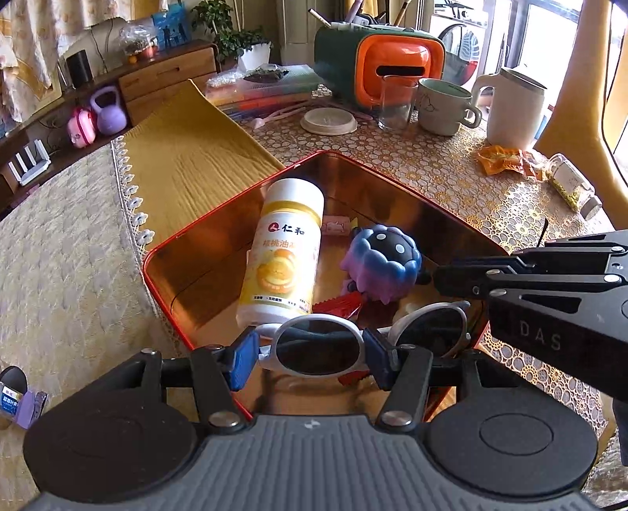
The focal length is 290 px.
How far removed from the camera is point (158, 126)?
1.374ft

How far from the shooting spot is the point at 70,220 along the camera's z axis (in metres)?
0.293

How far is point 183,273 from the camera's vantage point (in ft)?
0.666

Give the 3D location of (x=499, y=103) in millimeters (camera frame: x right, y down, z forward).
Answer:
(287, -241, 333)

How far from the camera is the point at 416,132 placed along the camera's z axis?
399 mm

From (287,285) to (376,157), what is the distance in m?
0.253

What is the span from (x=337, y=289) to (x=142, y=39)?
5.305 feet

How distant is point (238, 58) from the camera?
1.208 m

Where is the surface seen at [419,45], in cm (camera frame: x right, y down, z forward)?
(17.3, -34.6, 35.3)

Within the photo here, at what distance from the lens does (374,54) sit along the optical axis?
34.4 cm

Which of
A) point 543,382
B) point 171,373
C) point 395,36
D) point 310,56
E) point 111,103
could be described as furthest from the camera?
point 310,56

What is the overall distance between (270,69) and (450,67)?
1761mm

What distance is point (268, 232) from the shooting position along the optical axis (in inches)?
7.26

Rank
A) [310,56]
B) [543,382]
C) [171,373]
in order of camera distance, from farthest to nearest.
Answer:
1. [310,56]
2. [543,382]
3. [171,373]

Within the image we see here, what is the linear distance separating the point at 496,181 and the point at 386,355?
34.3 centimetres

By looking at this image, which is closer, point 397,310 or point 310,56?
point 397,310

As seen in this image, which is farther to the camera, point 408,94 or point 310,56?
point 310,56

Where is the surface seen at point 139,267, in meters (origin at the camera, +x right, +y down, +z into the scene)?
(-0.161, 0.006, 0.243)

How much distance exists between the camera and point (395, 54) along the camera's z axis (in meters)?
0.351

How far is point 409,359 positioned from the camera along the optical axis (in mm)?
92

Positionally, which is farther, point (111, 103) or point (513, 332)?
point (111, 103)

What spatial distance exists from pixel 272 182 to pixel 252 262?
73mm

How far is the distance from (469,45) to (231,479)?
87.88 inches
